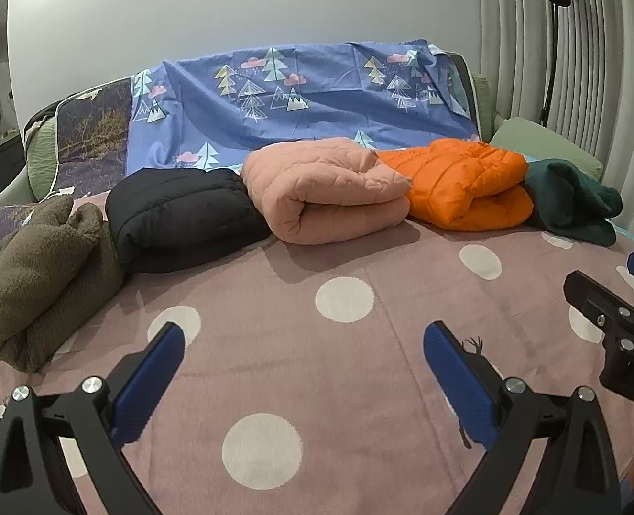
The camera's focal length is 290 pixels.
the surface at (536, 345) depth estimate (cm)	25.2
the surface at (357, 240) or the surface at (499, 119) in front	surface at (357, 240)
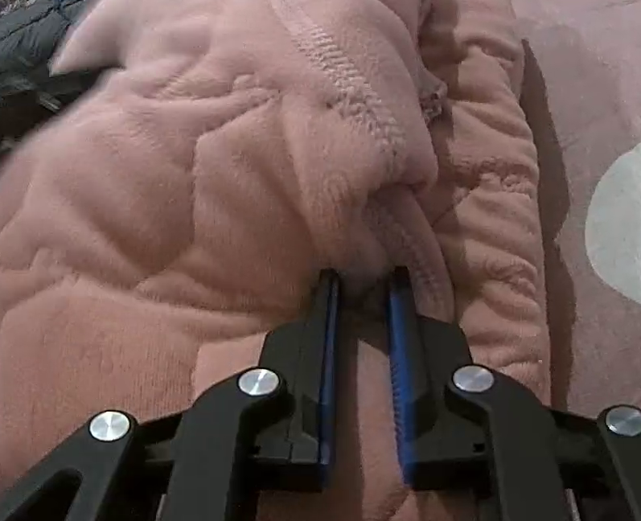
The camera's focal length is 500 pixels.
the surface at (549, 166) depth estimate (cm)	16.1
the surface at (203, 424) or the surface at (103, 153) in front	surface at (203, 424)
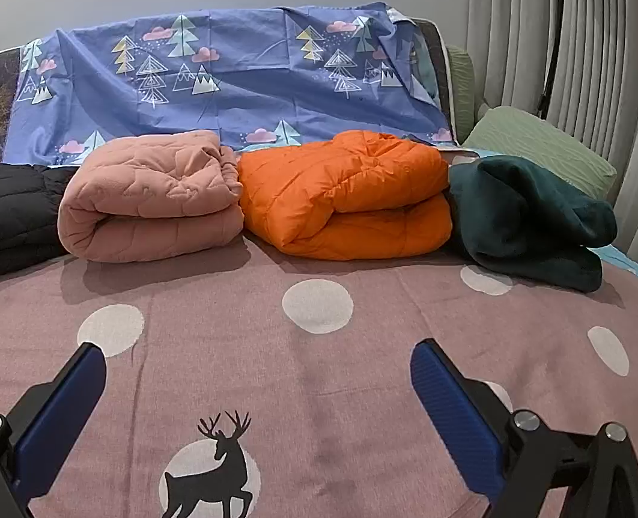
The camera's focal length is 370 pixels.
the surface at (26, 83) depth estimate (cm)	83.7
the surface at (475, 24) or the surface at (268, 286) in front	surface at (268, 286)
